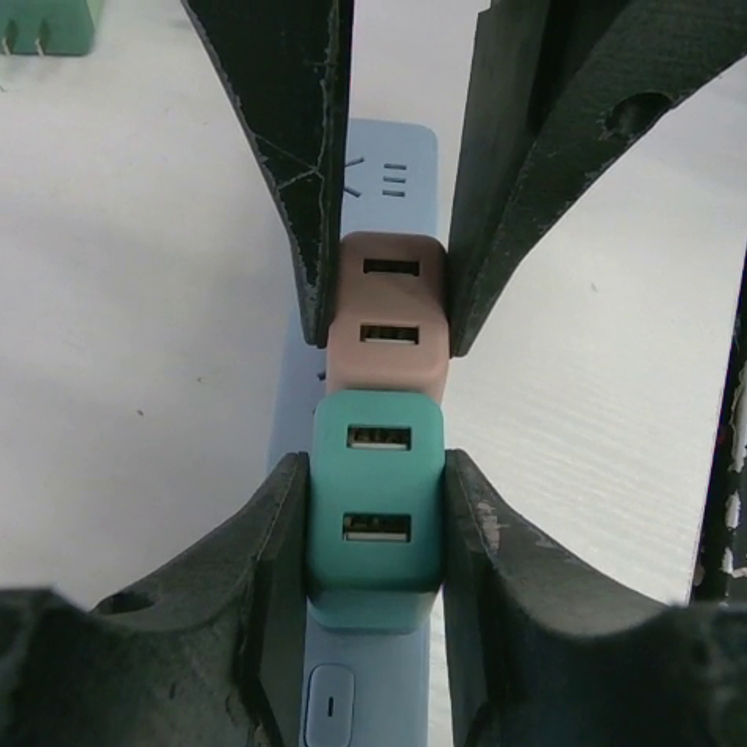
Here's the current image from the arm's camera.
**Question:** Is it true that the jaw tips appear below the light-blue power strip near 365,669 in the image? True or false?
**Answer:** False.

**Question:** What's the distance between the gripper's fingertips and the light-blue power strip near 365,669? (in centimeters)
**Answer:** That's about 4.6 centimeters.

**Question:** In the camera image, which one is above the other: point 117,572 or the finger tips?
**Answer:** In the camera image, the finger tips are above point 117,572.

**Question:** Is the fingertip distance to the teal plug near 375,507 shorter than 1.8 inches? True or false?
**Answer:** true

